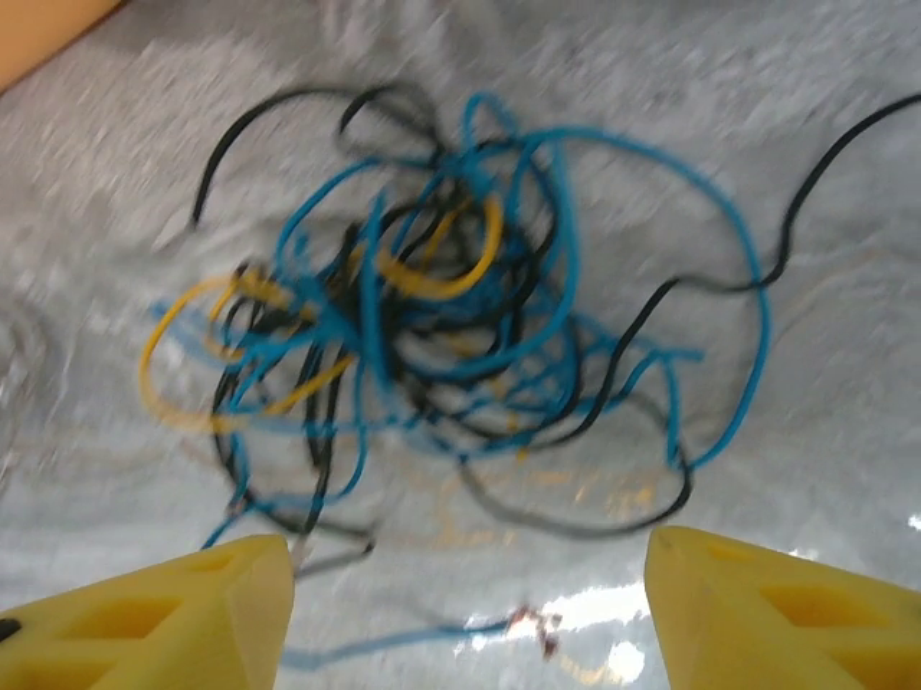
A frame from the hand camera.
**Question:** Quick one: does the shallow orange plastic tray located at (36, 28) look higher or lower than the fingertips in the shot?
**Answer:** higher

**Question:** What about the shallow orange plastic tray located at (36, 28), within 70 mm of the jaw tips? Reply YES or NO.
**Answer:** NO

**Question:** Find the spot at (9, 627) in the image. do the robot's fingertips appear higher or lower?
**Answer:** higher

